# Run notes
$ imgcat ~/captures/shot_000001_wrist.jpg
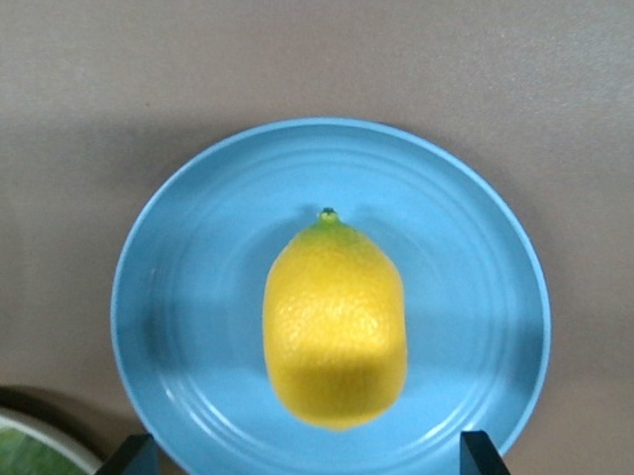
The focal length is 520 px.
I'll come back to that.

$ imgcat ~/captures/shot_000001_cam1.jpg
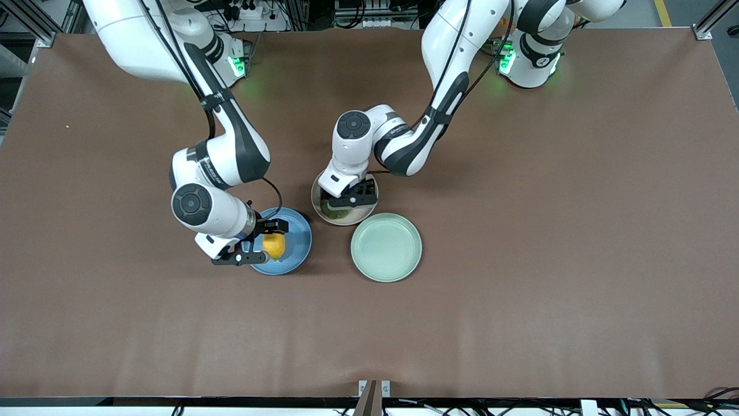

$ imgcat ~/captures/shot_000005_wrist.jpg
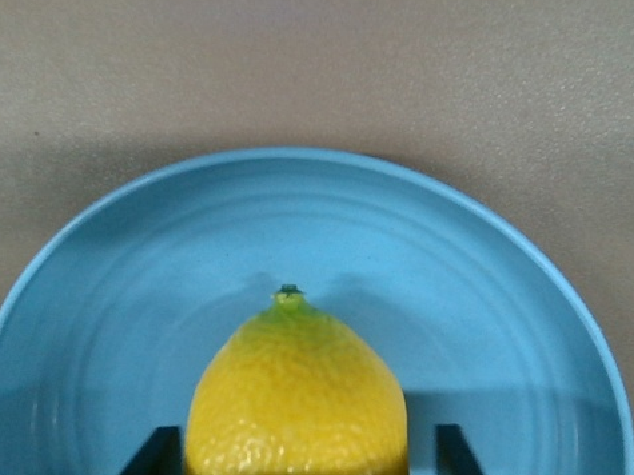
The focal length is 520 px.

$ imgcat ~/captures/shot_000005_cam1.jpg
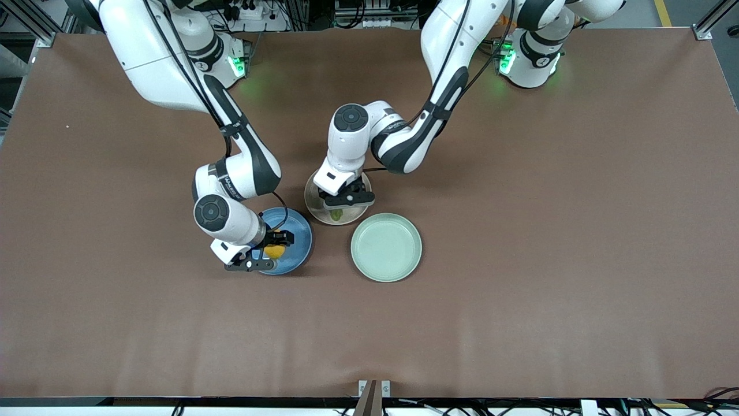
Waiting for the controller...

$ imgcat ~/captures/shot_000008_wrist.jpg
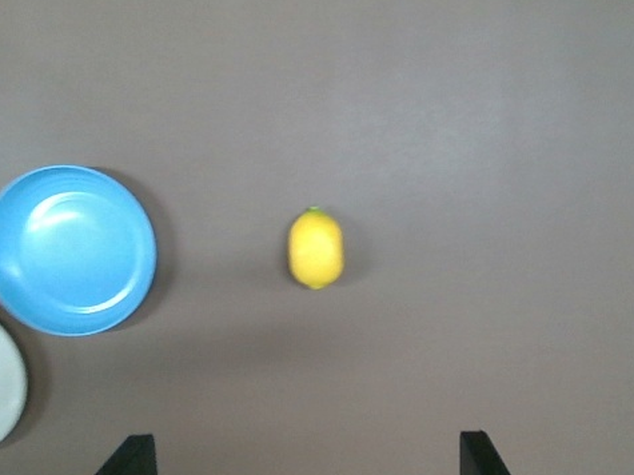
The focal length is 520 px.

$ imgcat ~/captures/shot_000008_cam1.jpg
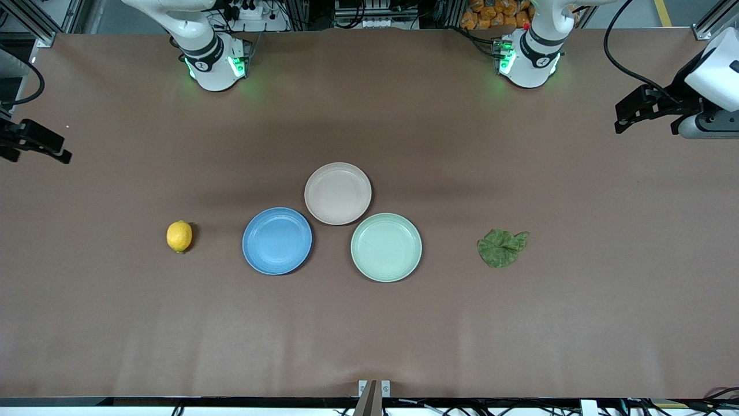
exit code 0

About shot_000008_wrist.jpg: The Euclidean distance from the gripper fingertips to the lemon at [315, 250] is 15.5 in.
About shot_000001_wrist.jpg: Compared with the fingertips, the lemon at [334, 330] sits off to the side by 0.3 in right.
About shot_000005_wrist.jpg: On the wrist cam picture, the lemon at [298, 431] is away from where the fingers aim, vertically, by 1.0 in up.
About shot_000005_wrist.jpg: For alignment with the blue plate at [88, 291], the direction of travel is left.
